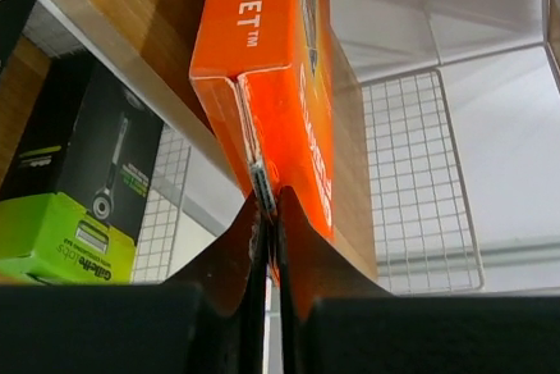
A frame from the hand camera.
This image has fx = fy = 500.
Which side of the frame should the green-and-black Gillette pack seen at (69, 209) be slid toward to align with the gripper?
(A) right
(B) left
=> (A)
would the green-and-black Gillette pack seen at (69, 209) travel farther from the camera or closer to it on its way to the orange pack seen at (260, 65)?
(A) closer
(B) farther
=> (A)
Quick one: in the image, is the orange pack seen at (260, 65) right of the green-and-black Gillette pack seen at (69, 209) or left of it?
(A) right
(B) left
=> (A)
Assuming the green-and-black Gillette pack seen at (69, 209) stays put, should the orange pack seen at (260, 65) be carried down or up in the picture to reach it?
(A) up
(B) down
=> (B)
